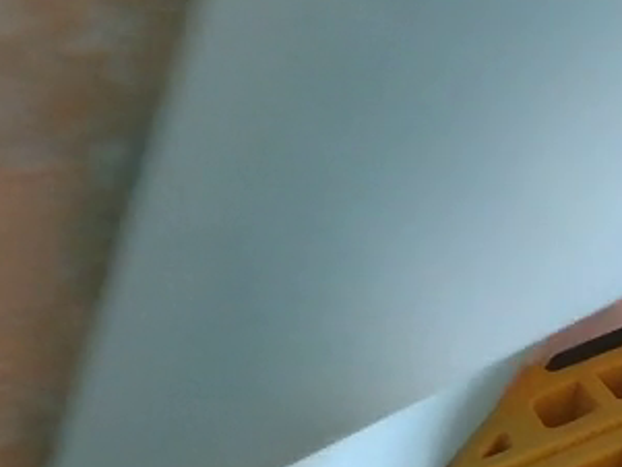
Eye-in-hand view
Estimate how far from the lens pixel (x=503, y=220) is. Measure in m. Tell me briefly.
Relative to the camera, pixel (x=503, y=220) sits at a depth of 0.081 m.
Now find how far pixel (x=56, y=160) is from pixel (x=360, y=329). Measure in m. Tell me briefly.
The distance of pixel (x=360, y=329) from pixel (x=56, y=160) is about 0.035 m.
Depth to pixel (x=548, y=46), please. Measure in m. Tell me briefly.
From the viewpoint of this photo, pixel (x=548, y=46) is 0.076 m away.
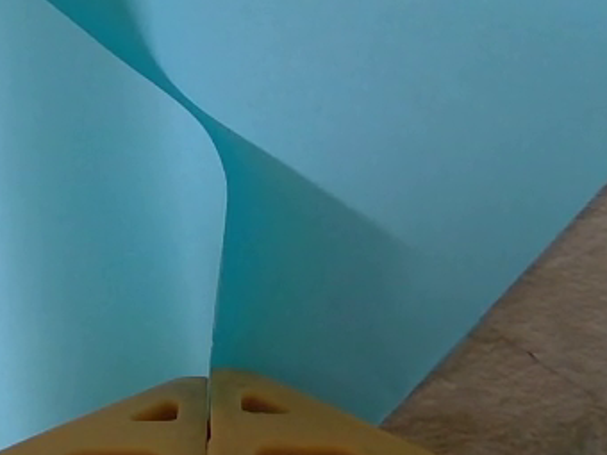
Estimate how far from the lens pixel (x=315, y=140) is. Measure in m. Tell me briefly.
Relative to the camera, pixel (x=315, y=140) sits at a depth of 0.088 m.
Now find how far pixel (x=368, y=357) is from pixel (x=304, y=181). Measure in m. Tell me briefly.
The distance of pixel (x=304, y=181) from pixel (x=368, y=357) is about 0.023 m.
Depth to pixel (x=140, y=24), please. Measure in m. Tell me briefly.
From the viewpoint of this photo, pixel (x=140, y=24) is 0.092 m away.
